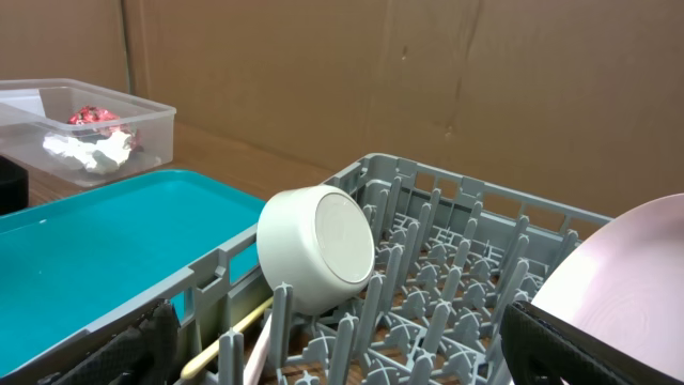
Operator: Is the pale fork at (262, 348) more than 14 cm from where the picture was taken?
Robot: Yep.
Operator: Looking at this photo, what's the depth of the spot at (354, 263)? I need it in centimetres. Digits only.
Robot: 29.8
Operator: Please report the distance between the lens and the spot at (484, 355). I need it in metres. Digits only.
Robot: 0.310
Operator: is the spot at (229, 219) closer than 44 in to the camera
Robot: Yep.
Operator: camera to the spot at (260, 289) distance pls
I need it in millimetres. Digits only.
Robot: 306
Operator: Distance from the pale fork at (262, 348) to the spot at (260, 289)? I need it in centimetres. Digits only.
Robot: 5.6
